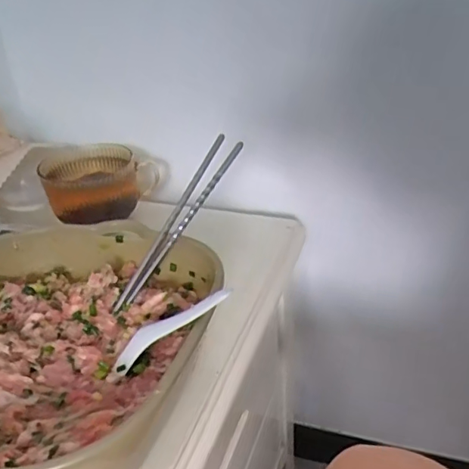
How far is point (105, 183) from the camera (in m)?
0.53
